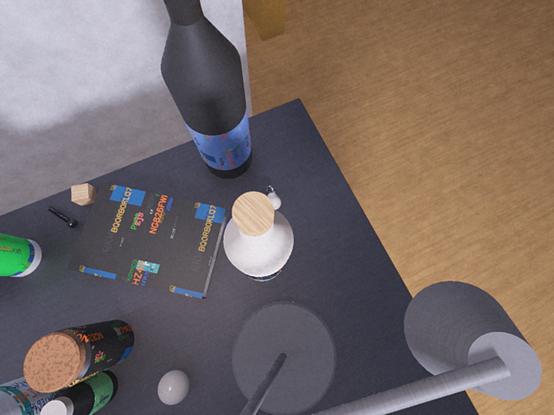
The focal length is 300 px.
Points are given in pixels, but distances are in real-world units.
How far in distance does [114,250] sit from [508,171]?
179.0 centimetres

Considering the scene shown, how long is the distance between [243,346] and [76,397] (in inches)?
8.42

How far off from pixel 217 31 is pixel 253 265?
0.237 m

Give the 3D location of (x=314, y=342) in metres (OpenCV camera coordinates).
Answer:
(0.057, 0.204, 0.450)

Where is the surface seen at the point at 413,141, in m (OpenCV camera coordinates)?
(0.710, -0.344, 1.541)

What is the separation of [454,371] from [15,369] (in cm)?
58.4

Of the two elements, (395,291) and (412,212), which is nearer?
(395,291)

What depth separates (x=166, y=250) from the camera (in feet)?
1.529

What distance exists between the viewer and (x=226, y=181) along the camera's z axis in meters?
0.537

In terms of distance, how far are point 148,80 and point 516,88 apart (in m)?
1.905

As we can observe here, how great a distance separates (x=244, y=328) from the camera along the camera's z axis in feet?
1.486

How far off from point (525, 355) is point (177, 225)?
43.5 cm

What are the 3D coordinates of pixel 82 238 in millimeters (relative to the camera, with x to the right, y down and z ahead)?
(-307, 50, 467)

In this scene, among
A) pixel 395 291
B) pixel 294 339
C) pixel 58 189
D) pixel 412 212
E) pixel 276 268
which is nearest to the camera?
pixel 276 268

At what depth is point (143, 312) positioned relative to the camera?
47.2cm

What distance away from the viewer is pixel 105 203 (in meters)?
0.484

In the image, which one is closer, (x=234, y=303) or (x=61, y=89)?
(x=234, y=303)

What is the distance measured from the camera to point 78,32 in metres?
0.608

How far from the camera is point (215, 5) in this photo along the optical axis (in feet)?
2.253

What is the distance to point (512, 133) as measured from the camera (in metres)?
1.569

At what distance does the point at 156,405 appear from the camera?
1.435 feet

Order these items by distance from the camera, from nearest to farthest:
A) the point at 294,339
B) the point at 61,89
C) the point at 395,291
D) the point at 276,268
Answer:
the point at 276,268 → the point at 294,339 → the point at 395,291 → the point at 61,89
